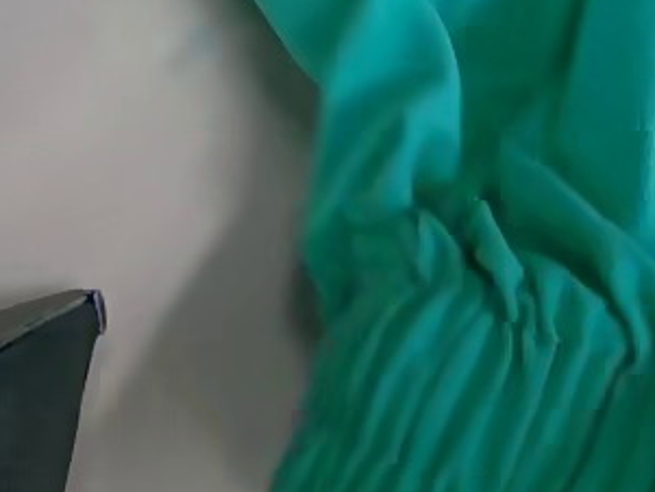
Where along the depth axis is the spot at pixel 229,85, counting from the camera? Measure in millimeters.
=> about 108 millimeters
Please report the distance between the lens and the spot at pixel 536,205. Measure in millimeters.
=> about 96 millimeters
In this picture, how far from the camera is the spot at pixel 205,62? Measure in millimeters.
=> about 107 millimeters
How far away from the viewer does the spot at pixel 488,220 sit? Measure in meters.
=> about 0.092 meters
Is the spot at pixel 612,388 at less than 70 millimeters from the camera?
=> no
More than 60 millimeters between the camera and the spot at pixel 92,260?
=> yes
